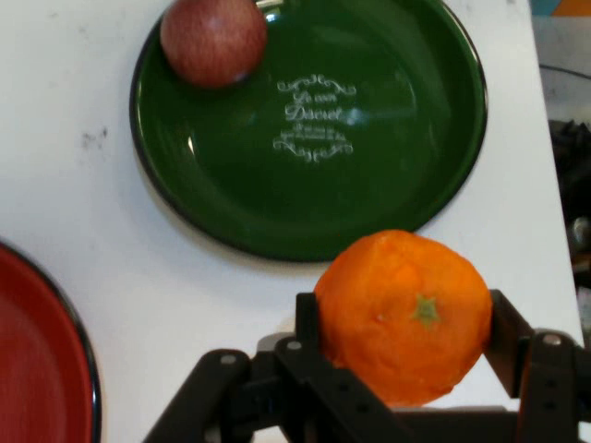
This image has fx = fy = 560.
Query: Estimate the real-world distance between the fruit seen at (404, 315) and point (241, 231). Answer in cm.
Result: 19.7 cm
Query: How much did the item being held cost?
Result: I can't tell its price from the photo.
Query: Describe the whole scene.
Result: A black gripper holds an orange citrus fruit above a white surface. Behind it is a dark green plate with white lettering and a reddish round fruit near its edge. Part of a red plate with a dark rim shows at the left.
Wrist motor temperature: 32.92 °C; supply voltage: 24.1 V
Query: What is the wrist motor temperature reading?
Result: 32.92 °C
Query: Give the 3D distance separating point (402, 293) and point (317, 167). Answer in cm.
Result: 22.1 cm
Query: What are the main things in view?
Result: Orange fruit, reddish round fruit, green plate, red plate, black gripper
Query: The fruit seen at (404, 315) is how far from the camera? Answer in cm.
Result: 15.6 cm
